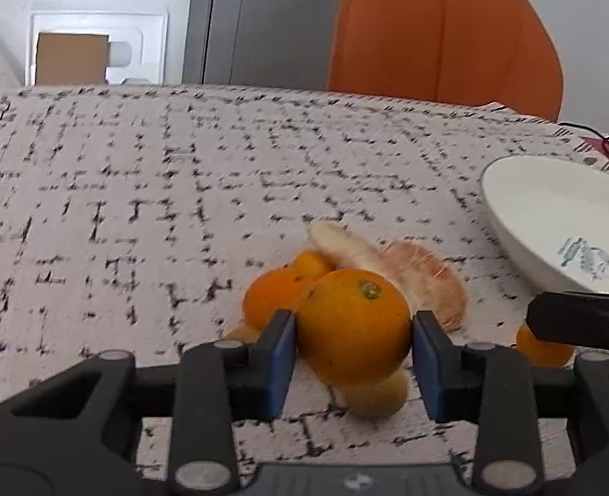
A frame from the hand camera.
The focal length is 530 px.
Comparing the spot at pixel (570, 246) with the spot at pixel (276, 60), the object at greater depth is the spot at pixel (276, 60).
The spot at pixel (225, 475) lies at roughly 6.5 cm from the camera.
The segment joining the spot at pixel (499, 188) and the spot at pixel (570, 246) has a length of 7.2 cm.
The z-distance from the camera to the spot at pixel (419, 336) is 13.3 cm.
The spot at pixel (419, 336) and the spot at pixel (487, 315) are 17.7 cm apart.
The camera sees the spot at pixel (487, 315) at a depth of 29.2 cm.
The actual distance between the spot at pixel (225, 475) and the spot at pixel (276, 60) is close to 175.9 cm.
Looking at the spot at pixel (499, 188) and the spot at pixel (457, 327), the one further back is the spot at pixel (499, 188).
